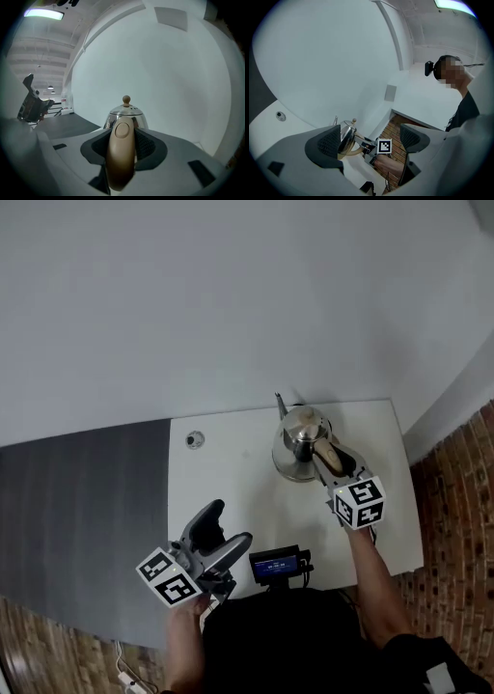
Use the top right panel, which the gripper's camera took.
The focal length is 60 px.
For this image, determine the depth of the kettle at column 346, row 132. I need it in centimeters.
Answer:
25.6 cm
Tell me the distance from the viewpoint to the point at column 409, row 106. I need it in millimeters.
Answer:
640 mm
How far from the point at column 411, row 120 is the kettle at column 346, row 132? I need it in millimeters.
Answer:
764 mm
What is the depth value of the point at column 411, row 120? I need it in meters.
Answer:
0.635 m
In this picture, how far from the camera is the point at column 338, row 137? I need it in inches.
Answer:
3.7 in
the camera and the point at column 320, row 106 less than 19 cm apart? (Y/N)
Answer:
N
